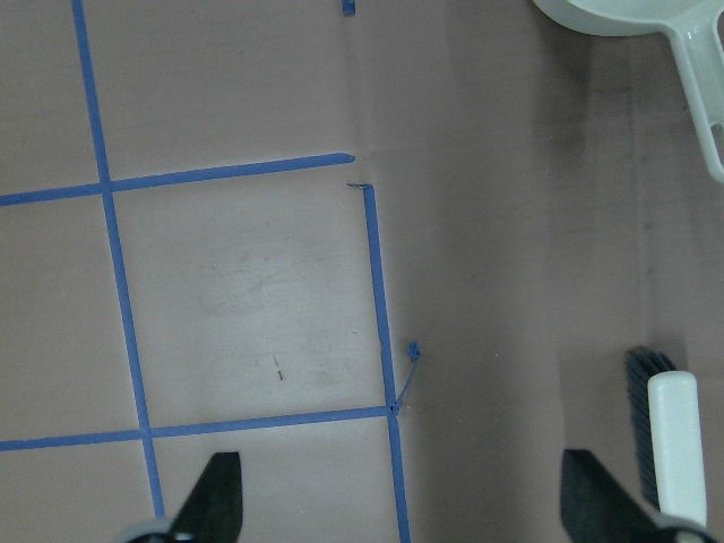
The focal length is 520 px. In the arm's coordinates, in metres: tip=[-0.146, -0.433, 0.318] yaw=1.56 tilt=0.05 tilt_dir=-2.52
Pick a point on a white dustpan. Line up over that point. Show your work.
White dustpan: pixel (687, 22)
Going straight down, the gripper lands at: (392, 310)
Gap right in the image ≈ 0.236 m
Gap up in the image ≈ 0.233 m
Image right, in the arm's axes = (cos(yaw), sin(yaw)) = (cos(1.56), sin(1.56)) = (0.011, 1.000)
Image up, in the arm's axes = (-sin(yaw), cos(yaw)) = (-1.000, 0.011)
Move = gap right × image right + gap up × image up = 0.236 × (0.011, 1.000) + 0.233 × (-1.000, 0.011) = (-0.230, 0.239) m
Target = tip + move = (-0.146, -0.433) + (-0.230, 0.239) = (-0.376, -0.194) m
Length of the move = √((-0.230)² + 0.239²) = 0.332 m
Already lined up (within 0.02 m)? 0.332 ≥ 0.02, so no
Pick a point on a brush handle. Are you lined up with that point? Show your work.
Brush handle: pixel (672, 389)
Going straight down, the gripper lands at: (392, 310)
Gap right in the image ≈ 0.228 m
Gap up in the image ≈ -0.062 m
Image right, in the arm's axes = (cos(yaw), sin(yaw)) = (cos(1.56), sin(1.56)) = (0.011, 1.000)
Image up, in the arm's axes = (-sin(yaw), cos(yaw)) = (-1.000, 0.011)
Move = gap right × image right + gap up × image up = 0.228 × (0.011, 1.000) + (-0.062) × (-1.000, 0.011) = (0.065, 0.227) m
Target = tip + move = (-0.146, -0.433) + (0.065, 0.227) = (-0.081, -0.206) m
Length of the move = √(0.065² + 0.227²) = 0.236 m
Lined up (within 0.02 m)? 0.236 ≥ 0.02, so no
